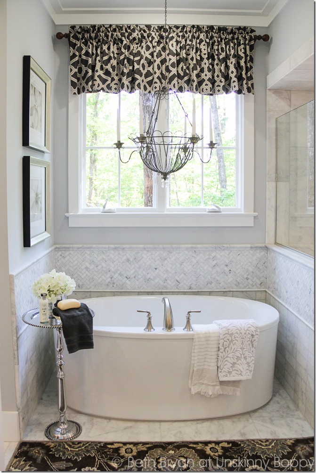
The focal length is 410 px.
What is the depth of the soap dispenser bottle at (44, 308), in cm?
238.9
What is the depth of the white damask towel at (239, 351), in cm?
247.5
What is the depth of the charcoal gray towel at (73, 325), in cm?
235.5
